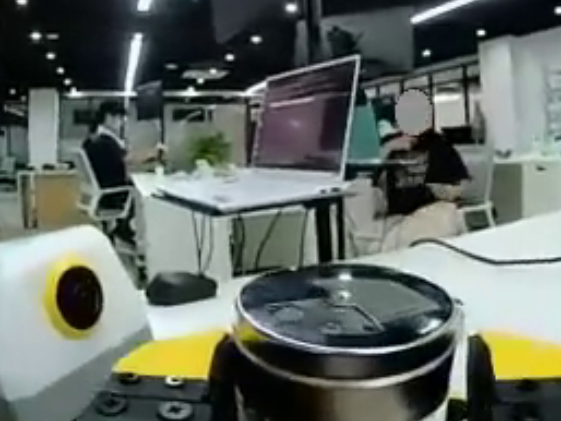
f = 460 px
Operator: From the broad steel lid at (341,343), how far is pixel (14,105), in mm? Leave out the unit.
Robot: 6478
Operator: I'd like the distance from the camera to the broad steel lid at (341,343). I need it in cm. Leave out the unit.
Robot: 10.5
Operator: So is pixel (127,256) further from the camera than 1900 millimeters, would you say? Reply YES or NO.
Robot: YES
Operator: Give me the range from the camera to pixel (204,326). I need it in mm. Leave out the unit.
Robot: 519
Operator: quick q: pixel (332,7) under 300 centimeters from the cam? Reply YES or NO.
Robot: NO
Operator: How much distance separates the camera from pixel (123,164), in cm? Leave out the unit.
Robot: 358.4
